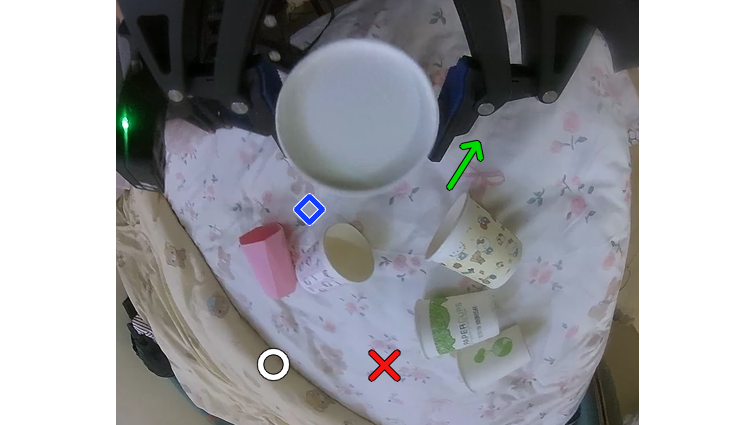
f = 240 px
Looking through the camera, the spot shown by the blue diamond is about 29.2 centimeters away.
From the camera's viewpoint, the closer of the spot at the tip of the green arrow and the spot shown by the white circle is the spot at the tip of the green arrow.
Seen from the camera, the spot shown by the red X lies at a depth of 32.7 centimeters.
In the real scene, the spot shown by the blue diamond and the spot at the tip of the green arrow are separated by 21.2 centimeters, point to point.
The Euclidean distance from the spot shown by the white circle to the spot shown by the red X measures 23.3 centimeters.
